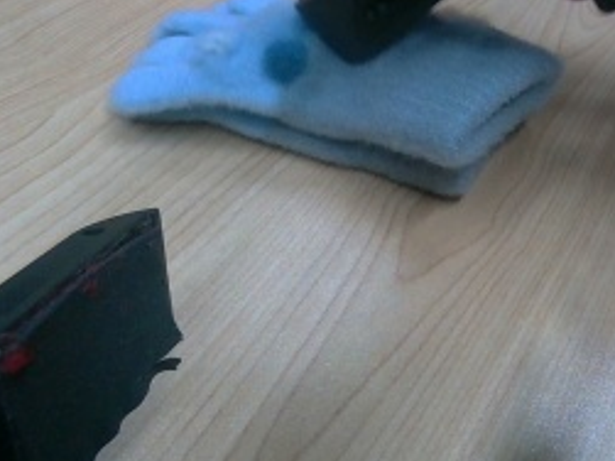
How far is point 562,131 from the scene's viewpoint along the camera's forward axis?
176 millimetres

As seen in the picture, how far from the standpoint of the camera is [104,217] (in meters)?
0.160

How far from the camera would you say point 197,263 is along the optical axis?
14.8cm

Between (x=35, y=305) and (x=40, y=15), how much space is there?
0.681ft

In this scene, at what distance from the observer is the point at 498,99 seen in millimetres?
141

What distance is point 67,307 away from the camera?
0.227 ft

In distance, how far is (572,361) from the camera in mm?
123

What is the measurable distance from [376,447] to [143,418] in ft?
0.167

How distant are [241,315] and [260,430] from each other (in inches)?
1.16

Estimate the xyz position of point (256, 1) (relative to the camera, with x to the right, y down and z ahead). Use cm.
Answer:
(-1.8, -8.4, 19.6)

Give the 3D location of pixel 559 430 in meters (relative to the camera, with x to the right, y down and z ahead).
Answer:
(0.056, 0.045, 0.113)

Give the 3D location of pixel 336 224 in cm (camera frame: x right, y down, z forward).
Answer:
(0.9, -0.2, 15.4)

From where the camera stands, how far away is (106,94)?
0.196 meters

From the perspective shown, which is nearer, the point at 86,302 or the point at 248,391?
the point at 86,302

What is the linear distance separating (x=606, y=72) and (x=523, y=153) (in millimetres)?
67

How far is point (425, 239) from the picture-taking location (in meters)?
0.149

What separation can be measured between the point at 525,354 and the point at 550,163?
0.072 metres

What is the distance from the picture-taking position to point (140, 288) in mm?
83

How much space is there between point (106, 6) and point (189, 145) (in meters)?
0.101

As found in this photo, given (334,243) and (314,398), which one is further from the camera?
(334,243)

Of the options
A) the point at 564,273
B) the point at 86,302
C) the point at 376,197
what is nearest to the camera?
the point at 86,302

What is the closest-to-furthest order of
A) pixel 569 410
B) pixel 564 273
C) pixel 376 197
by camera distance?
pixel 569 410
pixel 564 273
pixel 376 197

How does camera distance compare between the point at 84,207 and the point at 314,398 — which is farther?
the point at 84,207
